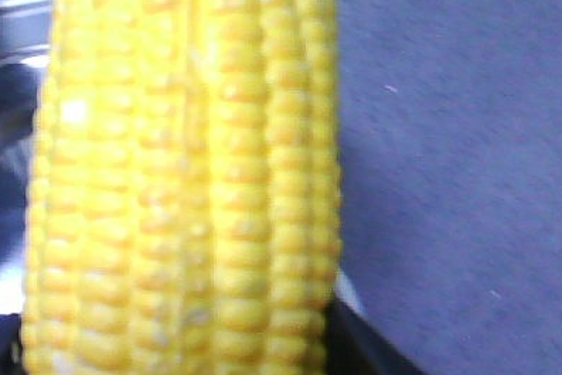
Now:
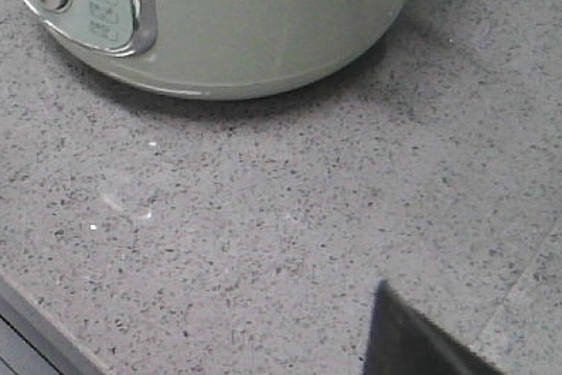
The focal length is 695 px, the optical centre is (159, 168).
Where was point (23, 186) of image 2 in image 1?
out of view
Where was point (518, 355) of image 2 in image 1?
out of view
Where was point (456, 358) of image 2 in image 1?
on the gripper
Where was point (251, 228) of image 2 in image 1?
out of view
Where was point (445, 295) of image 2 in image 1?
out of view
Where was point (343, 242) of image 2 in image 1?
out of view
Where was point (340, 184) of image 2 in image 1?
out of view
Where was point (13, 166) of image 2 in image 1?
out of view
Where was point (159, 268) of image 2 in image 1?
out of view
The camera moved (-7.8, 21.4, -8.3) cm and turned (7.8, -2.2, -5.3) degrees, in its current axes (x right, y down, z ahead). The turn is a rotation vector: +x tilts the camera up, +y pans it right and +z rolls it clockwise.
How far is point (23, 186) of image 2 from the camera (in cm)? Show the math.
Same point in image 1: out of view, so can't triangulate
Depth by eye ≈ 38.0 cm
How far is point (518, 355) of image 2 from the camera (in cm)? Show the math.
Same point in image 1: out of view, so can't triangulate
Depth by eye ≈ 32.2 cm
